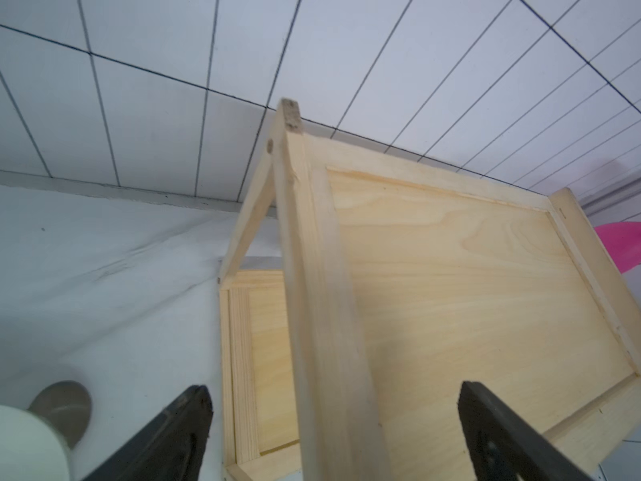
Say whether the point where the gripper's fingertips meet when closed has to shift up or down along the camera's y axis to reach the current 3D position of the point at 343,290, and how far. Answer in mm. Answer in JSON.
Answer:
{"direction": "up", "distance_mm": 32}

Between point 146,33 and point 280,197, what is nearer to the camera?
point 280,197

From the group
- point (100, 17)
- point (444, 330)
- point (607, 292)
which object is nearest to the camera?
point (444, 330)

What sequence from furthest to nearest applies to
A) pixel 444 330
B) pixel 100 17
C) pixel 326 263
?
1. pixel 100 17
2. pixel 444 330
3. pixel 326 263

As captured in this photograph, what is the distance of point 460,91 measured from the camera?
0.279 m

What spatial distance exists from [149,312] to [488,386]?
0.279m

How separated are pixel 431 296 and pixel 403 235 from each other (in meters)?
0.034

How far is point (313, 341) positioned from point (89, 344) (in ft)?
0.803

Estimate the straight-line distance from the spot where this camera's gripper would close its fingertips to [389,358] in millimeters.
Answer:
29

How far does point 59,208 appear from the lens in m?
0.268

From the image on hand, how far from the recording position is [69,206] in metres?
0.272

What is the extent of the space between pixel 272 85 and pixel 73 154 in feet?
0.688

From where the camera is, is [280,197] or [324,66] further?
[324,66]

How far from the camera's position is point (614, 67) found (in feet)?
0.919

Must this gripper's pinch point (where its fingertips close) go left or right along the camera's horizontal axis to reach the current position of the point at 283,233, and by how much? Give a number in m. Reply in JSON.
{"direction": "left", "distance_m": 0.018}

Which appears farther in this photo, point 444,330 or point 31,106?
point 31,106

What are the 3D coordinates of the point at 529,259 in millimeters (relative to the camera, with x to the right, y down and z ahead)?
(159, 13, 201)

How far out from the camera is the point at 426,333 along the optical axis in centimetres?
12.5

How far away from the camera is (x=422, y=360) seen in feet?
0.383

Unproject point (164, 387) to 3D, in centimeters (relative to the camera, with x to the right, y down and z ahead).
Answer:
(-13.9, 12.3, 24.3)

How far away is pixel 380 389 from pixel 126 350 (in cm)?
24.4

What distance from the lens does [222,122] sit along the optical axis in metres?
0.269

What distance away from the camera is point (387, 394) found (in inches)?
3.97

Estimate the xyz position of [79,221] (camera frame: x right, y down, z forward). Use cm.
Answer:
(-23.6, -1.7, 27.0)

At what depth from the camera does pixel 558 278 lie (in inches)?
8.21

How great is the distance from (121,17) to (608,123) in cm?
55.4

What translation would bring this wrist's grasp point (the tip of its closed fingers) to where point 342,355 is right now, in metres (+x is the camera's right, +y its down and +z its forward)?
(0.005, -0.012, 0.001)
